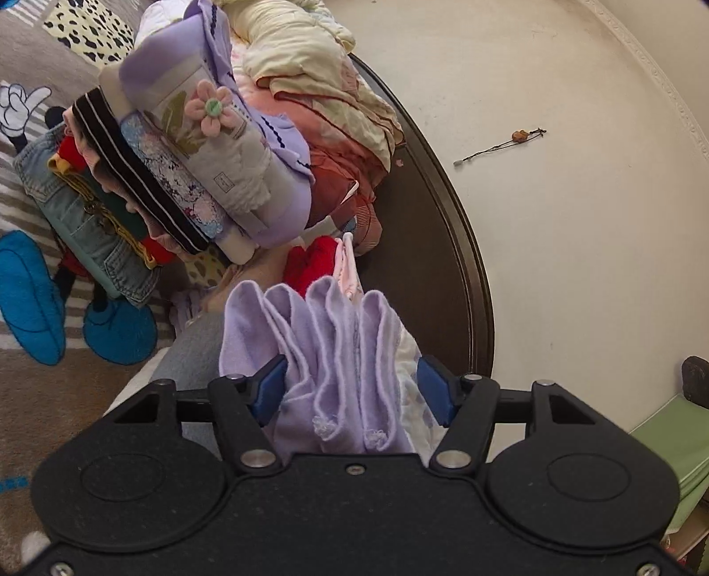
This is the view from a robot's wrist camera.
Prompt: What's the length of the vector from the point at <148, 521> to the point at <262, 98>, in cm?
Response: 56.4 cm

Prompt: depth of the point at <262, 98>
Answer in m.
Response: 0.466 m

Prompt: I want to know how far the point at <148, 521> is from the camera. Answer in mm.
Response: 38 mm

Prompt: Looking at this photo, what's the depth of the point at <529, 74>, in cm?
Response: 100.0 cm

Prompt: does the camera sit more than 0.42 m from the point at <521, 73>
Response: yes

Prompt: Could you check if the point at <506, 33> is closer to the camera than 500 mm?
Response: no

